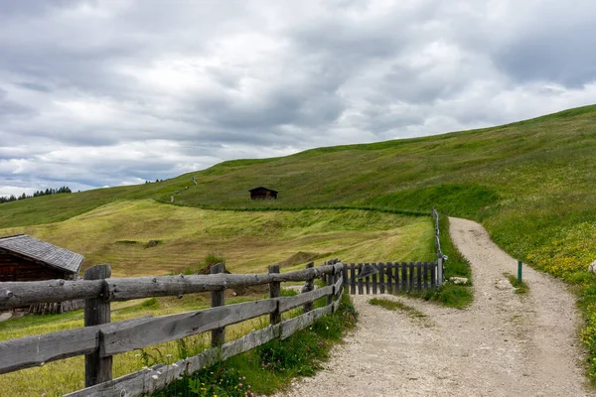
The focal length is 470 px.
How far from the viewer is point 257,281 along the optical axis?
8.76m

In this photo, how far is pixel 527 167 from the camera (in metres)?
57.3

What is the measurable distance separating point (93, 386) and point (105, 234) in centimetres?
7138

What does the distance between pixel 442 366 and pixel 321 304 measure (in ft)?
15.0

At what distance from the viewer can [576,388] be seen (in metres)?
8.55

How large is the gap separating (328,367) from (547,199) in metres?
34.2

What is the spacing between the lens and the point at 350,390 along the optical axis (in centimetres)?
791

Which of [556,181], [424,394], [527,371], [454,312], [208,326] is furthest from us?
[556,181]

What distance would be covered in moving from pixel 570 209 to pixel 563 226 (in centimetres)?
420

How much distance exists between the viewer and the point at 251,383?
6973 mm

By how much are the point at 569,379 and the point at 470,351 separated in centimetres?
245

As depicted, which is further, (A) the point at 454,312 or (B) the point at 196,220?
(B) the point at 196,220

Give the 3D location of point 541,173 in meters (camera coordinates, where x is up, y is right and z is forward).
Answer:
(2.85, 27.40, 52.50)

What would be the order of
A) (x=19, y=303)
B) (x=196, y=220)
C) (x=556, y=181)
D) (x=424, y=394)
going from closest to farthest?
(x=19, y=303) → (x=424, y=394) → (x=556, y=181) → (x=196, y=220)

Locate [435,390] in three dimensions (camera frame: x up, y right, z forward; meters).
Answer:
(-3.38, 2.42, 8.21)

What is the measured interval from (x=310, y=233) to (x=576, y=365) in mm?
42650

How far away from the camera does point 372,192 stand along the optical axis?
233 feet

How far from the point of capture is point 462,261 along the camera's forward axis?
24.1m

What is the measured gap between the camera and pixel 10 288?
4.21m

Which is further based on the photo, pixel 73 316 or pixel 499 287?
pixel 73 316

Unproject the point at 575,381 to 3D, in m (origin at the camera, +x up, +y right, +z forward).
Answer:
(-3.49, 5.28, 8.89)

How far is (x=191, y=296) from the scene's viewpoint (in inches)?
977

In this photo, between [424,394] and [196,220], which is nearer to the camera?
[424,394]
